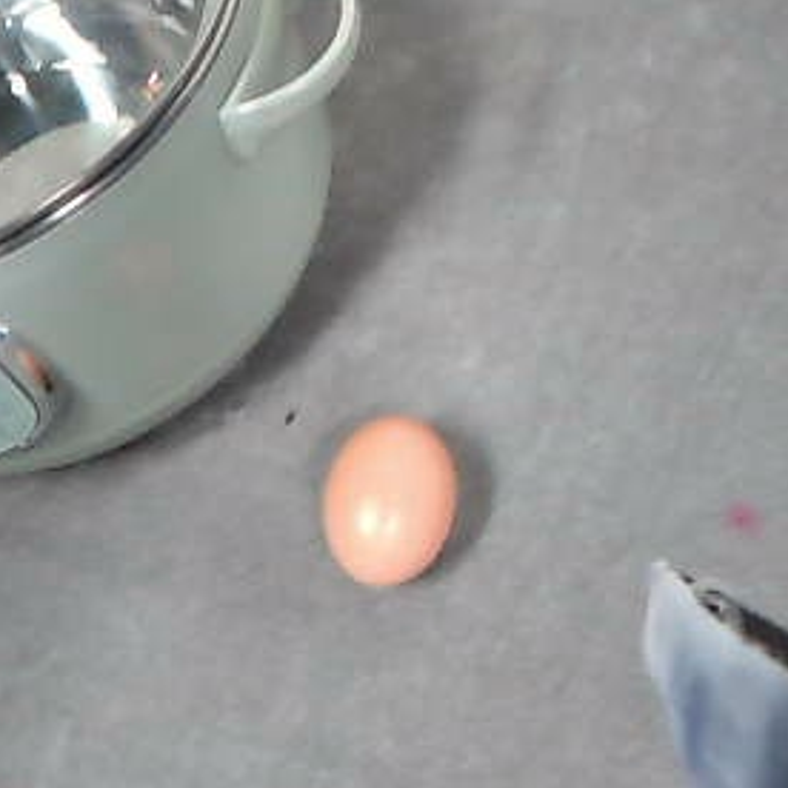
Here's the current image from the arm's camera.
What's the grasp width for the egg at (x=386, y=501)? Round it.
4 centimeters

